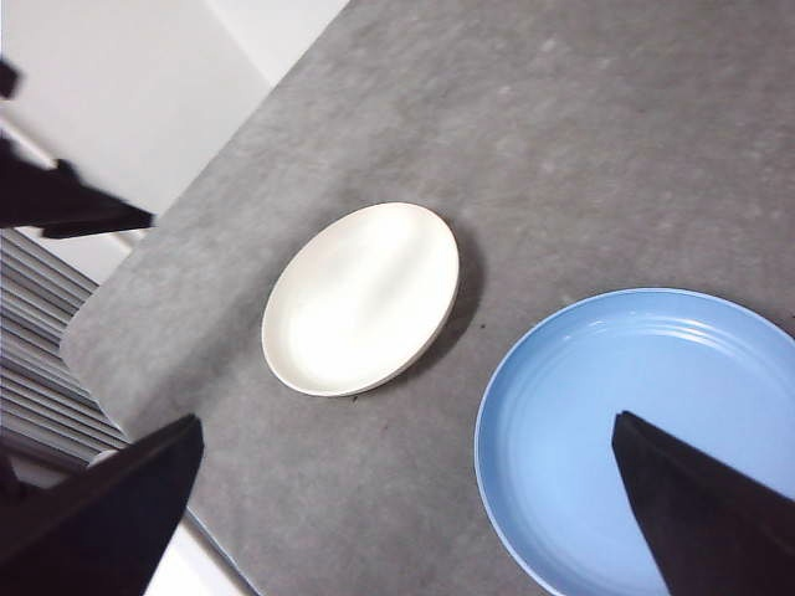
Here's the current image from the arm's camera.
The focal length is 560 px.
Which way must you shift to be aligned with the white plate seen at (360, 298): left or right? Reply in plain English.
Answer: Aligning the TCP with the white plate seen at (360, 298) requires a shift to the left.
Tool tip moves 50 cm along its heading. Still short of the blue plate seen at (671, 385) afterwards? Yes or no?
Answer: No.
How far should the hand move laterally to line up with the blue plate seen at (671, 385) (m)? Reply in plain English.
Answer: Lining my fingers up with the blue plate seen at (671, 385) takes a sideways move of 0.163 m right.
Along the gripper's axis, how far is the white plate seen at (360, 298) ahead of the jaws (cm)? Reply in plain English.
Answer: The remaining forward travel before the fingers are even with the white plate seen at (360, 298) is 37.6 cm.
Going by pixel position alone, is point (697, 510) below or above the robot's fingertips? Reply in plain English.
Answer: Point (697, 510) appears below the robot's fingertips in the camera image.
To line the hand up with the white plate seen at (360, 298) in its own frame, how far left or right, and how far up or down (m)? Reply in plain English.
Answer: The alignment correction needed for the white plate seen at (360, 298) in the end effector's frame is 0.043 m left and 0.117 m down.
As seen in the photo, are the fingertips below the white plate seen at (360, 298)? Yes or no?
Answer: Yes.
